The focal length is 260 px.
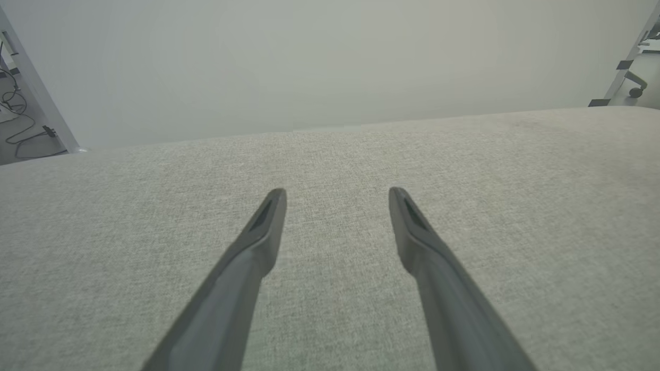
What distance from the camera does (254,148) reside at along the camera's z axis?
25.4 centimetres

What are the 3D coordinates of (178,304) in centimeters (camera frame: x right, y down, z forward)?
(-7.2, 5.7, 12.1)

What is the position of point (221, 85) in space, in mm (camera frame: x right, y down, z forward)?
(-195, -181, 454)

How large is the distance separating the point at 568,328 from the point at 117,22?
1.955ft

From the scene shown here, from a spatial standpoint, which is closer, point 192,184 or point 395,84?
point 192,184

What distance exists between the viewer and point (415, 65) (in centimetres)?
48.2

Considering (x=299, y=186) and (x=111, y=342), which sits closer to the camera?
(x=111, y=342)

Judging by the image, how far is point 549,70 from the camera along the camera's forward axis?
0.530 metres

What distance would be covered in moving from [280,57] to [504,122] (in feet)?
1.166

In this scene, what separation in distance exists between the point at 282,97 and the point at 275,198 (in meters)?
0.430

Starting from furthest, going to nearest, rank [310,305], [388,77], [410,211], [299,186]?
1. [388,77]
2. [299,186]
3. [310,305]
4. [410,211]

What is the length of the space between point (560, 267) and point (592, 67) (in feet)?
2.224

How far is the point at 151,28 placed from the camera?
384 mm

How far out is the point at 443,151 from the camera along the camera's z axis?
0.239 m

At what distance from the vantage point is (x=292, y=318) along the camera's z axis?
0.384 ft

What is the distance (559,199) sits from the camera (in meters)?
0.181

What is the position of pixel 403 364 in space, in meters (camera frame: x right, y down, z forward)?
(0.029, 0.071, 0.103)

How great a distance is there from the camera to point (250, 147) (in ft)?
0.835

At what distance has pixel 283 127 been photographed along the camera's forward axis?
1.709 feet

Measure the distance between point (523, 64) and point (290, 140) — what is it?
0.538m

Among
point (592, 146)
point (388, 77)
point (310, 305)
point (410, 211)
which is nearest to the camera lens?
point (410, 211)

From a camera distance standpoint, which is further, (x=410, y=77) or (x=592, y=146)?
(x=410, y=77)

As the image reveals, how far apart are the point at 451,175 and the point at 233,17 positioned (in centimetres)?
40.3
